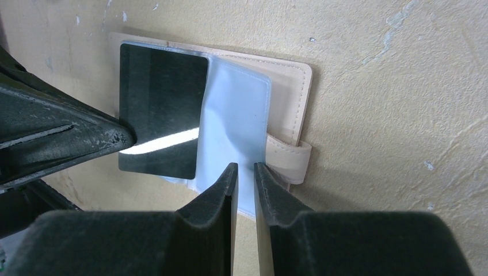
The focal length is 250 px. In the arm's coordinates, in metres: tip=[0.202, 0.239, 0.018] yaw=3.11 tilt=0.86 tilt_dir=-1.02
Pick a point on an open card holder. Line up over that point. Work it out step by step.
Open card holder: at (288, 86)
Going straight down, the gripper lands at: (251, 165)
Error right in the picture ≈ 0.023 m
Error up in the picture ≈ 0.047 m
Picture right, in the arm's axes = (cos(yaw), sin(yaw)) = (cos(3.11), sin(3.11)) = (-1.000, 0.032)
Picture up, in the arm's axes = (-sin(yaw), cos(yaw)) = (-0.032, -1.000)
Move = error right × picture right + error up × picture up = 0.023 × (-1.000, 0.032) + 0.047 × (-0.032, -1.000) = (-0.025, -0.046) m
Goal = tip + move = (0.202, 0.239) + (-0.025, -0.046) = (0.177, 0.193) m
Distance to move = √((-0.025)² + (-0.046)²) = 0.052 m
Lined up to begin with (within 0.02 m)? 0.052 ≥ 0.02, so no
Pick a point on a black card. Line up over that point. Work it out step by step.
Black card: at (164, 109)
Going straight down, the gripper lands at: (251, 165)
Error right in the picture ≈ -0.065 m
Error up in the picture ≈ 0.032 m
Picture right, in the arm's axes = (cos(yaw), sin(yaw)) = (cos(3.11), sin(3.11)) = (-1.000, 0.032)
Picture up, in the arm's axes = (-sin(yaw), cos(yaw)) = (-0.032, -1.000)
Move = error right × picture right + error up × picture up = -0.065 × (-1.000, 0.032) + 0.032 × (-0.032, -1.000) = (0.064, -0.034) m
Goal = tip + move = (0.202, 0.239) + (0.064, -0.034) = (0.266, 0.205) m
Distance to move = √(0.064² + (-0.034)²) = 0.072 m
Lined up to begin with (within 0.02 m)? 0.072 ≥ 0.02, so no
